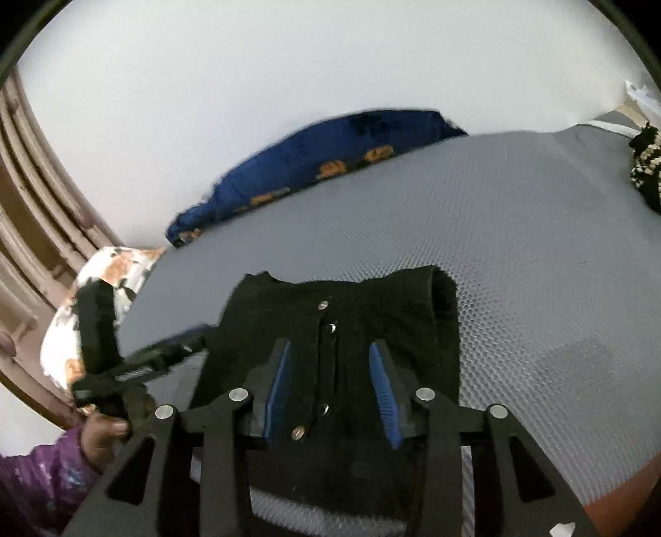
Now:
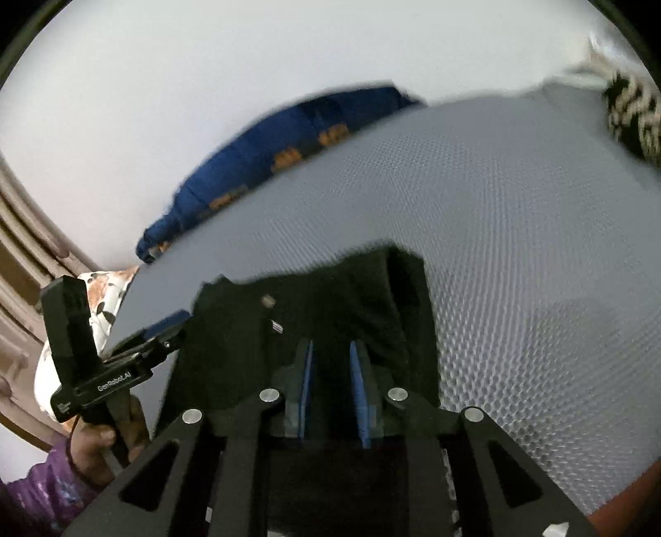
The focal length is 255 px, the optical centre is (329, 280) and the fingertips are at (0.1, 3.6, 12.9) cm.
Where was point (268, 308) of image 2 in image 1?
[322, 311]
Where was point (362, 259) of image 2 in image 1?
[409, 274]
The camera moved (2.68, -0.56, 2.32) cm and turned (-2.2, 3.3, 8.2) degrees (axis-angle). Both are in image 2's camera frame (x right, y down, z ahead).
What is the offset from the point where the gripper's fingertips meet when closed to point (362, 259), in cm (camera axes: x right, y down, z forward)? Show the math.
In image 1: (409, 274)
Lens distortion: too large to triangulate
Depth by eye ≈ 16.0 cm
Right of the camera = (x − centre x) × depth ÷ focal length = (362 − 329) × 16.0 ÷ 255 = 2.1 cm
Down from the camera = (y − centre y) × depth ÷ focal length = (259 − 280) × 16.0 ÷ 255 = -1.3 cm
Offset = (right, down, depth) − fingertips = (2.1, -1.3, 16.0) − (0.1, 3.6, 12.9) = (2.0, -4.9, 3.1) cm
Between the fingers? no
